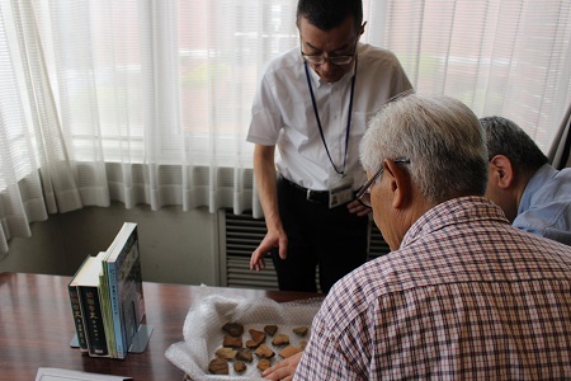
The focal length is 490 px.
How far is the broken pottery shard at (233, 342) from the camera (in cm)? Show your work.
Edge pixels: (222, 340), (242, 343)
Physical size: about 5.4 cm
Apparent size = sqrt((242 - 222)^2 + (343 - 340)^2) = 20 px
Distance = focal length * physical size / apparent size = 490 * 5.4 / 20 = 132.3 cm
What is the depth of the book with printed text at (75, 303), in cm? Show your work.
Edge pixels: (88, 255), (83, 351)
Physical size: about 24.2 cm
Apparent size = sqrt((88 - 83)^2 + (351 - 255)^2) = 96 px
Distance = focal length * physical size / apparent size = 490 * 24.2 / 96 = 123.5 cm
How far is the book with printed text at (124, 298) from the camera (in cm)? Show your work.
Edge pixels: (119, 229), (130, 347)
Physical size: about 29.9 cm
Apparent size = sqrt((130 - 119)^2 + (347 - 229)^2) = 119 px
Distance = focal length * physical size / apparent size = 490 * 29.9 / 119 = 123.1 cm
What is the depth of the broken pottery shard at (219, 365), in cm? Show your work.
Edge pixels: (208, 366), (228, 366)
Physical size: about 5.2 cm
Apparent size = 228 - 208 = 20 px
Distance = focal length * physical size / apparent size = 490 * 5.2 / 20 = 127.4 cm
